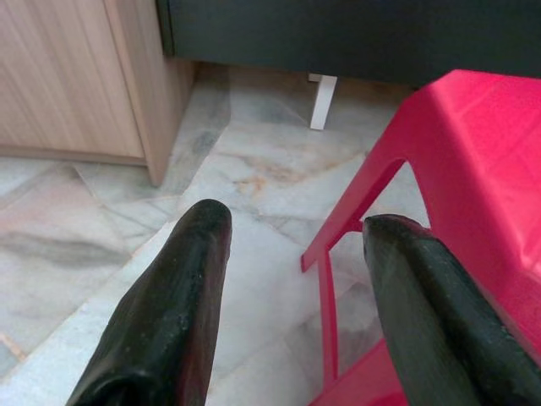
Input: Is the spot at [279, 251] less than 30 centimetres from the camera?
[A] Yes
[B] No
Output: [B] No
Input: depth from camera for the spot at [467, 233]
[A] 13.3 centimetres
[B] 82.6 centimetres
[C] 24.5 centimetres
[D] 44.9 centimetres
Output: [C] 24.5 centimetres
Input: Measure the straight-line distance from the spot at [70, 156] to the spot at [80, 89].
[A] 20.9 centimetres
[B] 100.1 centimetres
[C] 218.8 centimetres
[D] 45.8 centimetres
Output: [A] 20.9 centimetres
Input: i need the depth for the spot at [400, 228]
[A] 29.9 centimetres
[B] 15.9 centimetres
[C] 8.5 centimetres
Output: [C] 8.5 centimetres
Input: How far off is the spot at [80, 89] from whoever took this picture?
[A] 58.2 centimetres
[B] 114.8 centimetres
[C] 29.5 centimetres
Output: [A] 58.2 centimetres
